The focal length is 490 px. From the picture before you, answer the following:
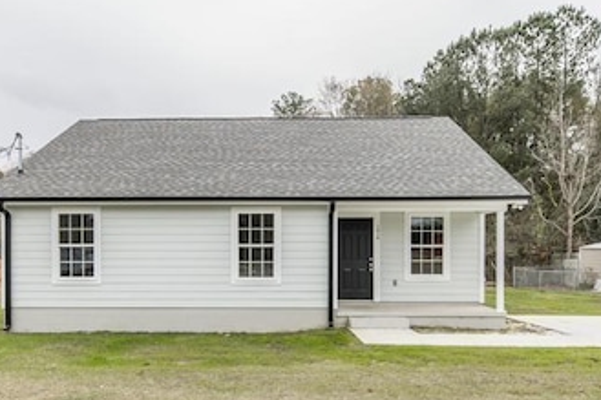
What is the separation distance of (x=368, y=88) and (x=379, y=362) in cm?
2653

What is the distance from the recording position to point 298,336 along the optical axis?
9.39 m

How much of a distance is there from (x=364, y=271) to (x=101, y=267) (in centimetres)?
597

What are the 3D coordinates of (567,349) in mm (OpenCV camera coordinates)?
(4459, 2559, 8409)

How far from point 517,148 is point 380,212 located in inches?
768

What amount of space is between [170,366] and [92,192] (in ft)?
15.2

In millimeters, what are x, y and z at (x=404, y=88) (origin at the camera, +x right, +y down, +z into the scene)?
(6223, -6625, 31491)

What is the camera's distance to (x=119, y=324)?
9.89 metres

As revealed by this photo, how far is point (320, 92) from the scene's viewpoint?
109 ft

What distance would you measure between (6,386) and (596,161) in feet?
94.7

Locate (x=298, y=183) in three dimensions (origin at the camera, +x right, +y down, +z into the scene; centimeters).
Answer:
(-8, -31, 1084)

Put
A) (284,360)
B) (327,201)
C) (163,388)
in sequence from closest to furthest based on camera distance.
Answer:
(163,388)
(284,360)
(327,201)

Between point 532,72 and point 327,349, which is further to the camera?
point 532,72

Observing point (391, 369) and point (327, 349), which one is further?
point (327, 349)

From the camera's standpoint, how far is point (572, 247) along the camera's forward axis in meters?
26.0

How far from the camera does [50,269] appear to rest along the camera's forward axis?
9.95 metres

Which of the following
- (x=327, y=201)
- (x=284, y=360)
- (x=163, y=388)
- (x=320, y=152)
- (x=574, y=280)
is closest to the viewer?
(x=163, y=388)

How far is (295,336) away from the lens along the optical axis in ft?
30.8

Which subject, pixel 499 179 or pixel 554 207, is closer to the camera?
pixel 499 179

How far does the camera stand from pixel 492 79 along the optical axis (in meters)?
29.6

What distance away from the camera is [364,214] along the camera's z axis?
38.1 feet

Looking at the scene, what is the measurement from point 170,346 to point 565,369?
6.30m

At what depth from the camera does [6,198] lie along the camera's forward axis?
9658 mm
